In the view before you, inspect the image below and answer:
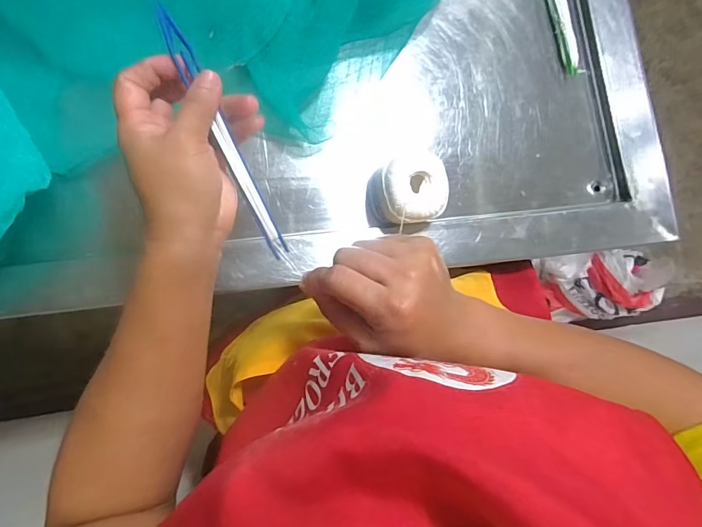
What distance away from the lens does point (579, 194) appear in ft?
1.688

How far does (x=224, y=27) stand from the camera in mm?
403

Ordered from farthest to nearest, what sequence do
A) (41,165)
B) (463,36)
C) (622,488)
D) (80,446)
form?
1. (463,36)
2. (41,165)
3. (80,446)
4. (622,488)

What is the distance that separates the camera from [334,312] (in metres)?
0.282

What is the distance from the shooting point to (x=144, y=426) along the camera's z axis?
267mm

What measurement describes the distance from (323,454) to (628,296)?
3.819 feet

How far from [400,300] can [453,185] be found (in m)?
0.280

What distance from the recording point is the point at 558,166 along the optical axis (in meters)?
0.512

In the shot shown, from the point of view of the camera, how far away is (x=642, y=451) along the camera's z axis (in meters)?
0.214

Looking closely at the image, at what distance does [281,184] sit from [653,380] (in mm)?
357

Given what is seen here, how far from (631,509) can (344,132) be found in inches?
15.40

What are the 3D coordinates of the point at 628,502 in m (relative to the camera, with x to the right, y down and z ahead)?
(0.112, 0.096, 0.192)

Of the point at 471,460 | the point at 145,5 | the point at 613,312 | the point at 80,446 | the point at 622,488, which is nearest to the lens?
the point at 471,460

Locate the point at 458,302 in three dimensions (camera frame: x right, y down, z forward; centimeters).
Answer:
(7.1, 2.5, 29.2)

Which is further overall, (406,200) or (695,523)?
(406,200)

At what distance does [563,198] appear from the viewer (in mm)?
508

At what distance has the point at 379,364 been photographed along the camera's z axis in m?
0.239

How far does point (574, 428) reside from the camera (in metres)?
0.215

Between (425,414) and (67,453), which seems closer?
(425,414)

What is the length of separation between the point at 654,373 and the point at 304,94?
39.0 centimetres

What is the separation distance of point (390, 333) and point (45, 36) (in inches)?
17.97

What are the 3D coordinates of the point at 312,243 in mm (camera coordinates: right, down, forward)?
(-43, -23, 444)
